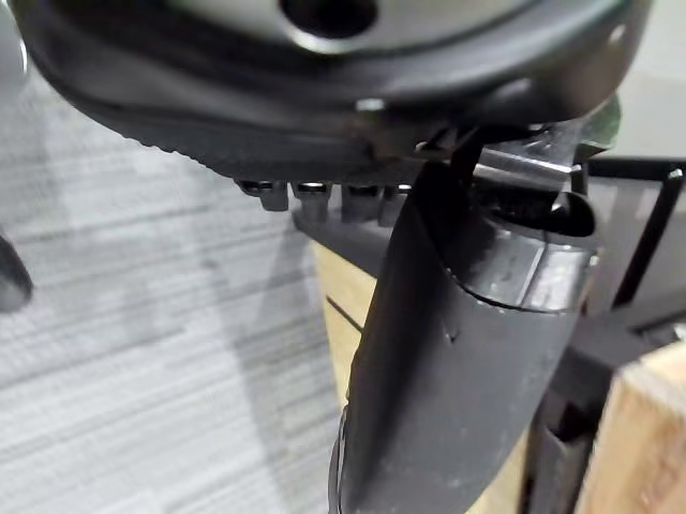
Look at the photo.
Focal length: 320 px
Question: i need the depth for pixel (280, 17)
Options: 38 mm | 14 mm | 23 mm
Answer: 38 mm

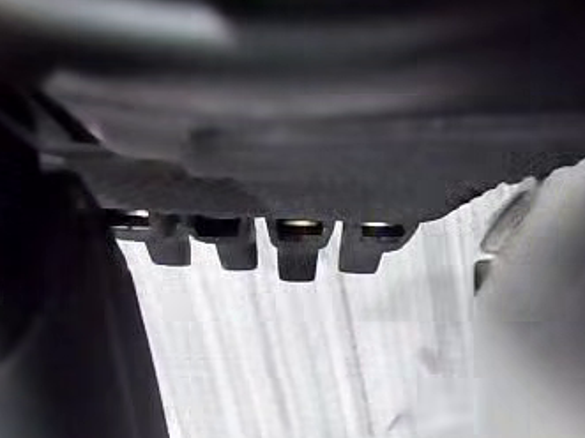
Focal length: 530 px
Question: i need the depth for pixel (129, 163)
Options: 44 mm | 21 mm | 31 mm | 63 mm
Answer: 63 mm

